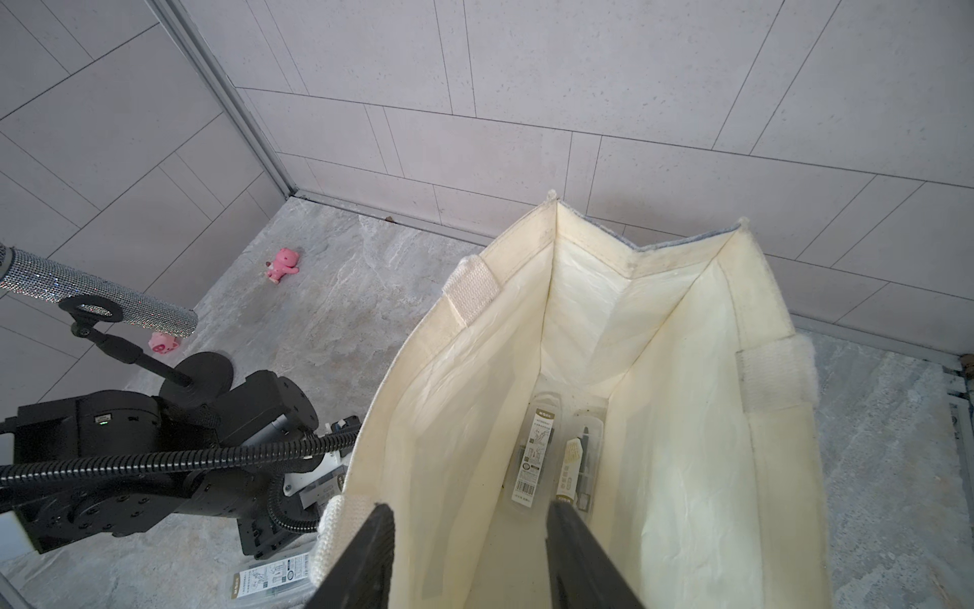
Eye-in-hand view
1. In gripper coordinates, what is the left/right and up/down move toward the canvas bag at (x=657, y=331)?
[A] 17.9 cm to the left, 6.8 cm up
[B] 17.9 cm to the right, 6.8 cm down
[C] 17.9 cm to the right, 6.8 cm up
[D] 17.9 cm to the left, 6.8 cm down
B
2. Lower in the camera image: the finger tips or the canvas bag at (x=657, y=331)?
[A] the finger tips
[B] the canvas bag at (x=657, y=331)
A
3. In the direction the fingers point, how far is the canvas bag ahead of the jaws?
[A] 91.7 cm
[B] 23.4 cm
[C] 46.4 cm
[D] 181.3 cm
B
